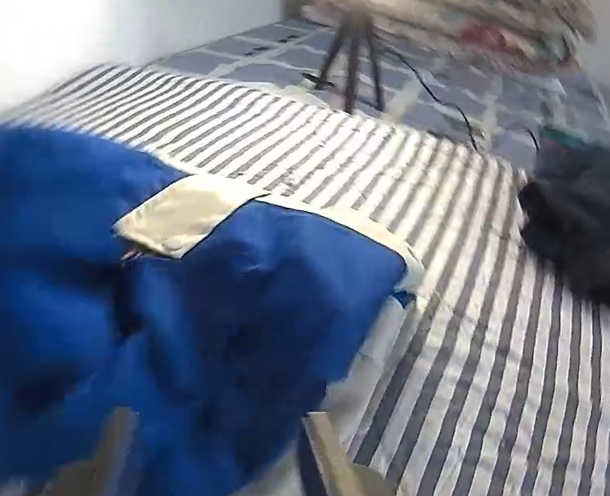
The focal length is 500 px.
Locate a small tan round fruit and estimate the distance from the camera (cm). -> I don't see the small tan round fruit anywhere in the frame.
